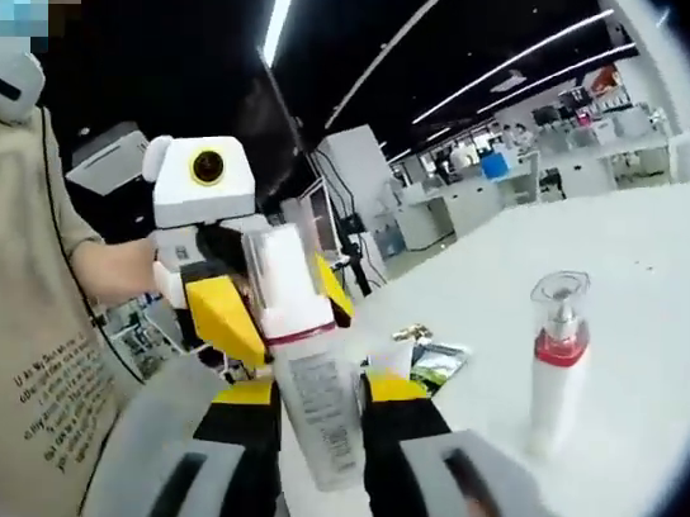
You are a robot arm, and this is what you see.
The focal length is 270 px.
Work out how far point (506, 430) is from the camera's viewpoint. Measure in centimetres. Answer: Roughly 20 centimeters.
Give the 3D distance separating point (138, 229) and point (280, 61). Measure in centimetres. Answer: Around 373 centimeters, point to point.
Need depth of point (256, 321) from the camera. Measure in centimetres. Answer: That's 10 centimeters.
